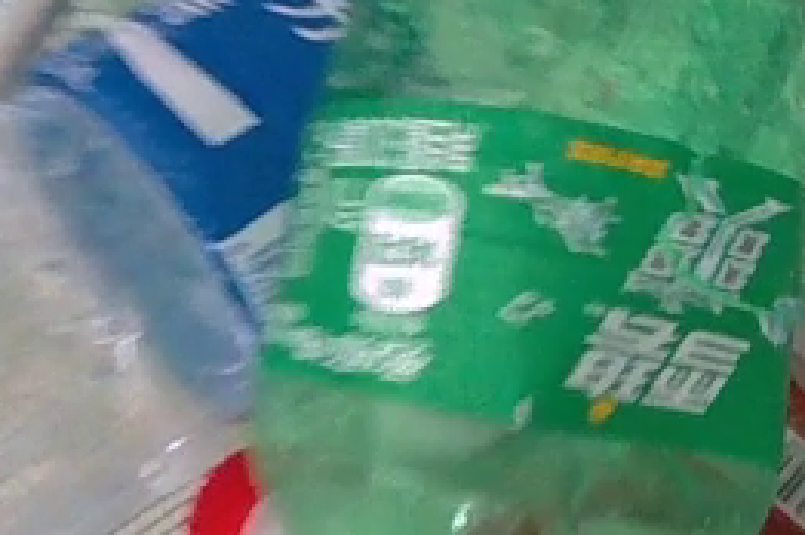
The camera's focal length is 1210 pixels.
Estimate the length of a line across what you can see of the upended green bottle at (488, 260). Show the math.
Real size ≈ 5.6 cm
Edge pixels: (294, 233), (796, 305)
Size in pixels = √((796 − 294)² + (305 − 233)²) = 507 px
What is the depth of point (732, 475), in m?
0.126
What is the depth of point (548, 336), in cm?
12.0
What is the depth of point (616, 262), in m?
0.121
